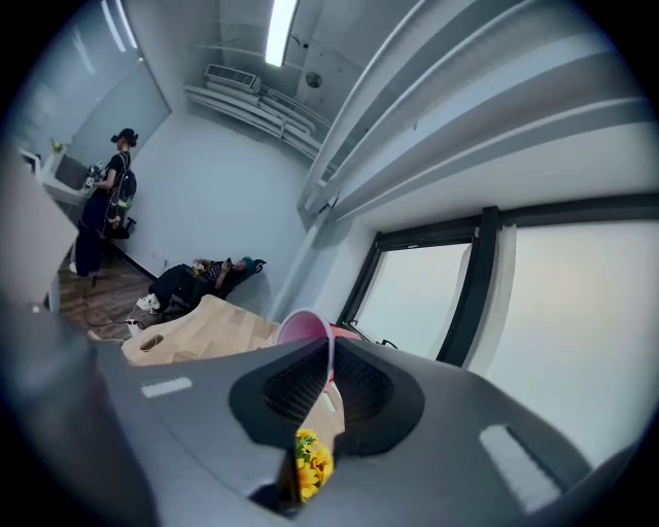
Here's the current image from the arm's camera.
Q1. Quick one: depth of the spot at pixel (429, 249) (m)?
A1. Looks like 0.87 meters.

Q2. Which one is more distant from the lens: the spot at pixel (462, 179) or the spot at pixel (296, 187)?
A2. That would be the spot at pixel (296, 187).

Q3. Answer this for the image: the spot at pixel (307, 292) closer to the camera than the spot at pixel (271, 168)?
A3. yes

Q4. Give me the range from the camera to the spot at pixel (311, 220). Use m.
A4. It's roughly 2.34 meters from the lens.

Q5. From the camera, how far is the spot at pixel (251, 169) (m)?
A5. Roughly 1.99 meters.

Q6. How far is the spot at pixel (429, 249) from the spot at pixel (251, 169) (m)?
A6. Roughly 2.48 meters in a straight line.

